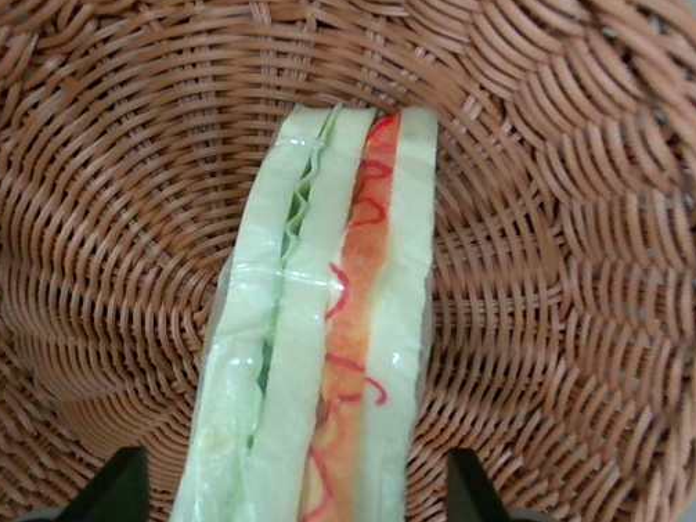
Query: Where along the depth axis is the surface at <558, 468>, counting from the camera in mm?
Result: 192 mm.
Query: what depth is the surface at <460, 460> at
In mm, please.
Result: 136 mm.
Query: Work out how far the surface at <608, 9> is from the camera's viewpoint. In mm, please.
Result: 119 mm.
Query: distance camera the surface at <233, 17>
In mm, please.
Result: 169 mm.
